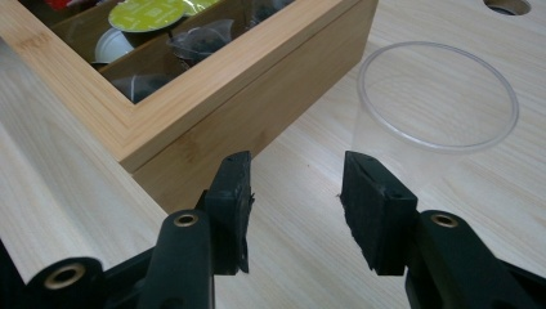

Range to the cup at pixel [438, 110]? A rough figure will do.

0.16m

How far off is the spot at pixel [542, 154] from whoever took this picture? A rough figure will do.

0.22m

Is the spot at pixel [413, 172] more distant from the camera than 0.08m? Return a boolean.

true

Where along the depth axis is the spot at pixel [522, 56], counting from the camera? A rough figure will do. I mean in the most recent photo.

0.28m

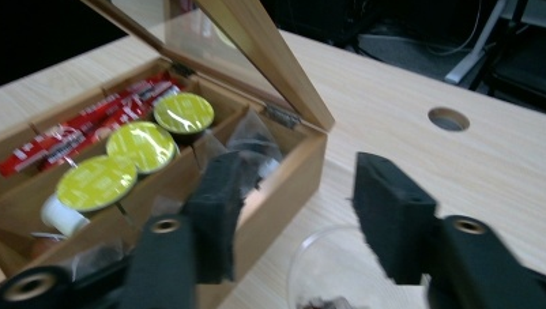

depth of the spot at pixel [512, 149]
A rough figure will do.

0.34m

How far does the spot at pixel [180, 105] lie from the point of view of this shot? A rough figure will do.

0.28m

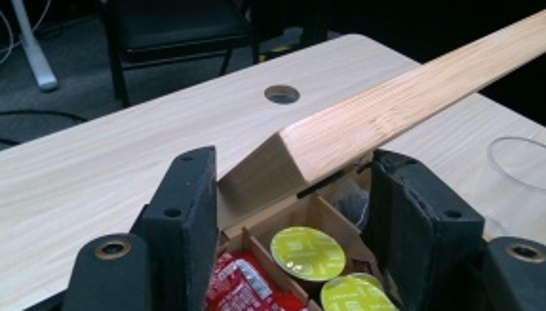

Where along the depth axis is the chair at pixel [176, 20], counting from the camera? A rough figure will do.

1.23m

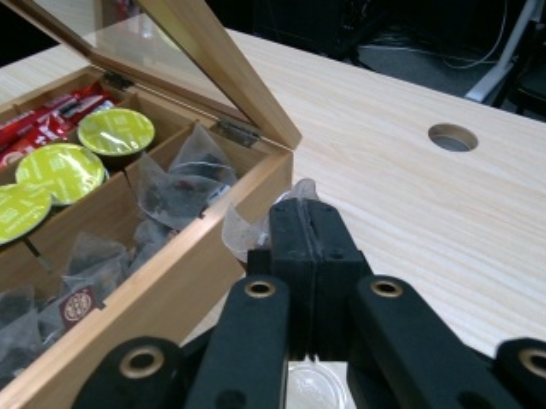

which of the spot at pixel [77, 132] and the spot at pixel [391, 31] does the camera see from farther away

the spot at pixel [391, 31]

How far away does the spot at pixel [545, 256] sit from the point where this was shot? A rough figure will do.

0.29m

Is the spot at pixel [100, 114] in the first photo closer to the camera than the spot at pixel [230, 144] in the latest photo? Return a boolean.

true

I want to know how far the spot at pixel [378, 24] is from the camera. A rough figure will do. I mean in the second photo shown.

2.07m

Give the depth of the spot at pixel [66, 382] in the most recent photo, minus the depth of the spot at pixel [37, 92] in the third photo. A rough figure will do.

-1.50m

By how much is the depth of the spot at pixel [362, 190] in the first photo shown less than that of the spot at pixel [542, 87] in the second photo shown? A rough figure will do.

0.73m

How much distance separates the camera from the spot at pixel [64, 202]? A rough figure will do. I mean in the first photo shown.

0.21m

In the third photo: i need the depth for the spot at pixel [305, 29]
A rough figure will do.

1.79m

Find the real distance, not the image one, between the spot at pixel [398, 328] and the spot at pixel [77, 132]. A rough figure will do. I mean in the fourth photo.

0.27m

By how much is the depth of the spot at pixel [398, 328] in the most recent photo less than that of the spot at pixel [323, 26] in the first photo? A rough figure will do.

0.13m

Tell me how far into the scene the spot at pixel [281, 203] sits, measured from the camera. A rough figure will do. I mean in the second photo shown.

0.23m

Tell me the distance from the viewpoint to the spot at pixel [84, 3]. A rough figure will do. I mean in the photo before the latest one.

2.23m

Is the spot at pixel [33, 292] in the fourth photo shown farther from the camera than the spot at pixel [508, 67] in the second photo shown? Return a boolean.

false

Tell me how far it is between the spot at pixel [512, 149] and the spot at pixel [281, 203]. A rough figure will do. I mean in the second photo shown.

0.30m

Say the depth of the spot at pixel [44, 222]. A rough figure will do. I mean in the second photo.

0.23m

